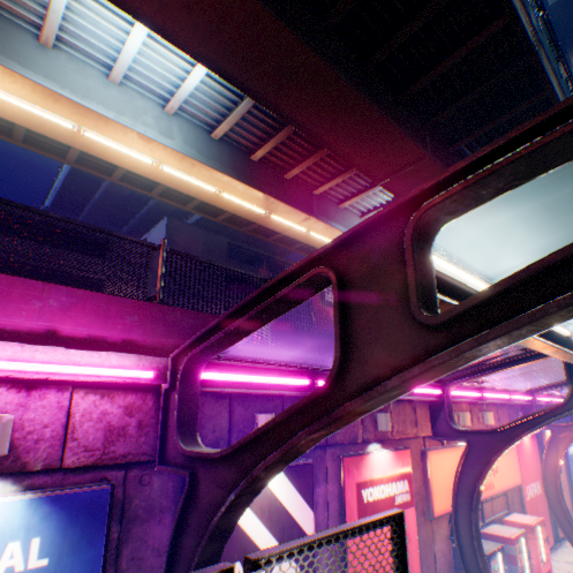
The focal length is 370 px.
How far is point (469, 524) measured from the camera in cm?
797

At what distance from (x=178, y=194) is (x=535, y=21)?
14959mm

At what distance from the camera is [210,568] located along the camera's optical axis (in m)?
1.36

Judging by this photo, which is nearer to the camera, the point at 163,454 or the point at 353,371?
the point at 353,371

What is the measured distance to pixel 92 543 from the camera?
4265mm

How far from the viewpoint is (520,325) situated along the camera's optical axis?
6.19ft

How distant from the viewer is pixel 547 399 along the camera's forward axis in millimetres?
14871

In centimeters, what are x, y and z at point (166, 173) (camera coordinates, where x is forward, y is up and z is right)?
(1375, 405, -434)

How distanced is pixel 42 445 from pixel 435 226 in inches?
192

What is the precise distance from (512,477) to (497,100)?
1316 cm

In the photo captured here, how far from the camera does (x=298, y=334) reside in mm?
7693

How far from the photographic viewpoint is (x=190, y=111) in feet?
42.6

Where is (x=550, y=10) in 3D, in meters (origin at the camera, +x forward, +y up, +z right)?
(23.45, 16.56, 15.99)

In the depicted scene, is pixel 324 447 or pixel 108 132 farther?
pixel 108 132

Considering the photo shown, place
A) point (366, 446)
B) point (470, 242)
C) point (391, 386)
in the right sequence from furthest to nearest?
point (470, 242) → point (366, 446) → point (391, 386)

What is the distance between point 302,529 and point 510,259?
1971 cm

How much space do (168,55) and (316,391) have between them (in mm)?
11831

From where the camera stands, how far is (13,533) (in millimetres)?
3834

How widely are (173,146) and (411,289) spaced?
1203cm

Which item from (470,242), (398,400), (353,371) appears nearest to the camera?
(353,371)

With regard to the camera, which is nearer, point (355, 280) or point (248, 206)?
point (355, 280)

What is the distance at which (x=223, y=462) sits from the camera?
11.9 ft

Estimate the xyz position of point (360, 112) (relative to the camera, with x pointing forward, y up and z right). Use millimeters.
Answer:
(11088, 5011, 2151)
